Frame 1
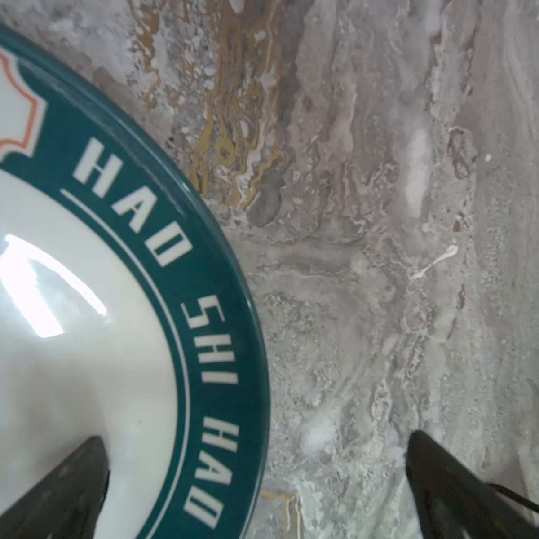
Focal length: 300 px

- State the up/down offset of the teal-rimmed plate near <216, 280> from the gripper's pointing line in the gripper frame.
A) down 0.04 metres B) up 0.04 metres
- B)
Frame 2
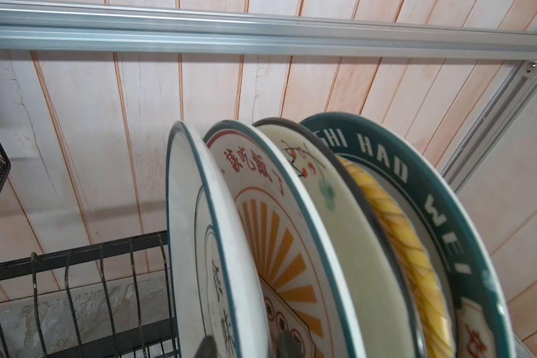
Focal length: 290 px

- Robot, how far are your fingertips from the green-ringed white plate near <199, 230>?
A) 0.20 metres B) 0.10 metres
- B)
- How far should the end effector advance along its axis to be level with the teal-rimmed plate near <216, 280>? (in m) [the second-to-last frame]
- 0.02 metres
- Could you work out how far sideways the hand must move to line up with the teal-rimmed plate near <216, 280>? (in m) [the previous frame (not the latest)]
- Left 0.01 metres
